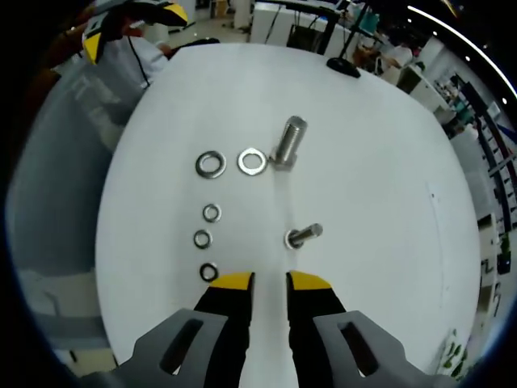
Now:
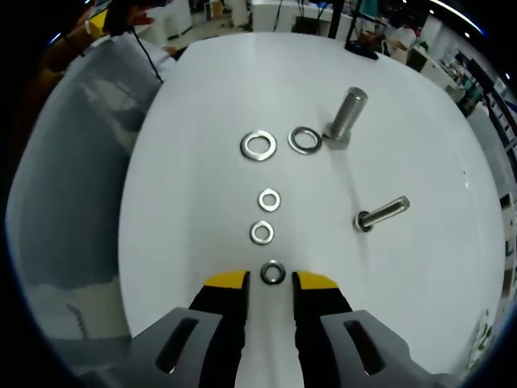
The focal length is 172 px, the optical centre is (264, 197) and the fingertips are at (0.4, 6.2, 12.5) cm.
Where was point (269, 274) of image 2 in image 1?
[205, 273]
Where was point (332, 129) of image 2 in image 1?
[277, 153]
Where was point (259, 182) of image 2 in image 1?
[207, 197]
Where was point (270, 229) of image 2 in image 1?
[210, 236]
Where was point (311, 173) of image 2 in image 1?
[253, 192]
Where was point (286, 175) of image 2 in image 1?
[230, 193]
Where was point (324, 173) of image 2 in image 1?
[265, 193]
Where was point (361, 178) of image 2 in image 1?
[300, 199]
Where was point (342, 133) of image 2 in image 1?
[287, 157]
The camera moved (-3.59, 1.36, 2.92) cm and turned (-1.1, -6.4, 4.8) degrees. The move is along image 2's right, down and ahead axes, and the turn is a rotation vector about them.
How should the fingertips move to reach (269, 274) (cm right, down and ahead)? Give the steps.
In image 1: (205, 273)
Lens distortion: too large to triangulate
Estimated depth ≈ 12.1 cm
Right of the camera ≈ 0.4 cm
Down from the camera ≈ 5.9 cm
From the fingertips = (right, down, depth) − fingertips = (0.4, 5.9, 12.1) − (0.4, 6.2, 12.5) = (0.0, -0.3, -0.4) cm
If I closed now, would that point be between the fingertips? yes
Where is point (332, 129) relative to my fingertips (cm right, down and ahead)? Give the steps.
In image 1: (277, 153)
Lens distortion: too large to triangulate
Estimated depth ≈ 15.2 cm
Right of the camera ≈ 6.8 cm
Down from the camera ≈ -6.7 cm
From the fingertips = (right, down, depth) − fingertips = (6.8, -6.7, 15.2) − (0.4, 6.2, 12.5) = (6.4, -12.9, 2.7) cm
If I closed now, would that point be between the fingertips? no
